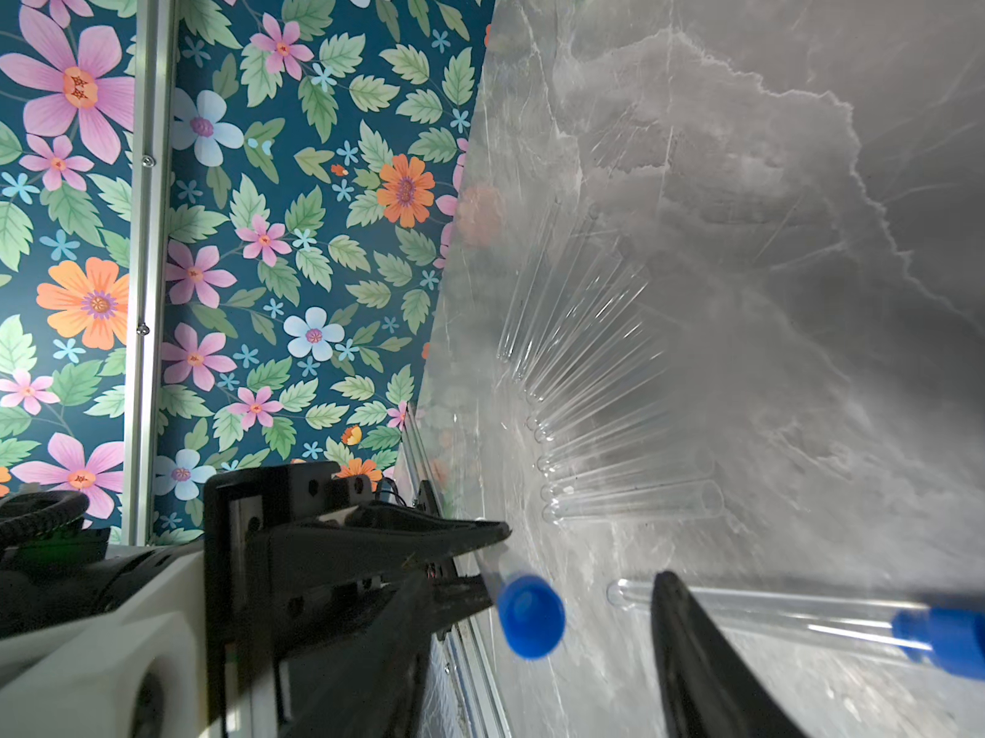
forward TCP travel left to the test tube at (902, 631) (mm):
14
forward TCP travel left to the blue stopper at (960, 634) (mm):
5
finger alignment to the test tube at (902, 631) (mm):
right 109, down 34
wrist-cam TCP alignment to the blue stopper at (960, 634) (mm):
right 112, down 21
